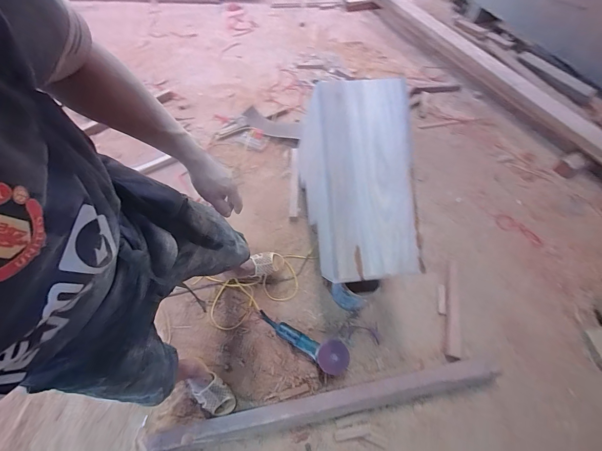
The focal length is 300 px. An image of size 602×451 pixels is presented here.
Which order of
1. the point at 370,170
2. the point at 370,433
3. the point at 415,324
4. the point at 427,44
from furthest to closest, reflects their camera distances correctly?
1. the point at 427,44
2. the point at 415,324
3. the point at 370,433
4. the point at 370,170

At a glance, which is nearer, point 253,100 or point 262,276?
point 262,276

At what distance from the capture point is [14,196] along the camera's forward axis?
0.183m

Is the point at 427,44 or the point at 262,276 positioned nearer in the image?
the point at 262,276

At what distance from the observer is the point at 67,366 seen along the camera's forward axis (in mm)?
453

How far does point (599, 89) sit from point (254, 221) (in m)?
2.393

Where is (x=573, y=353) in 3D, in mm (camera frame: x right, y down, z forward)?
(1088, 513, 1190)

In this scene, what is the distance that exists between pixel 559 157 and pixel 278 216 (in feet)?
5.439

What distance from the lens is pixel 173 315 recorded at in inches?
47.74

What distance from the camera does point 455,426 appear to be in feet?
3.511

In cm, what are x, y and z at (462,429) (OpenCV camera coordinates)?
(57.6, 72.8, 106.5)

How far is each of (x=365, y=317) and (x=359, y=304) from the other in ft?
0.510

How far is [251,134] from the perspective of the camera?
1.715 meters

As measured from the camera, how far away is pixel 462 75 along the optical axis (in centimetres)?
210.6

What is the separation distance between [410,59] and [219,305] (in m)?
2.250

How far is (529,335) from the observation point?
4.034 feet

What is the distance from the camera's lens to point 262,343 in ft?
3.826

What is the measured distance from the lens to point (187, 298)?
124.8cm

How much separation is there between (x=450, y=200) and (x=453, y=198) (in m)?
0.023

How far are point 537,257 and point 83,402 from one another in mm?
2002

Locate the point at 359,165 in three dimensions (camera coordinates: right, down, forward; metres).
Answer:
(0.185, -0.192, 0.950)

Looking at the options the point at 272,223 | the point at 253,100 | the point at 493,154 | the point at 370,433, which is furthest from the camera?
the point at 253,100

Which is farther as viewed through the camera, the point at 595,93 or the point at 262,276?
the point at 595,93
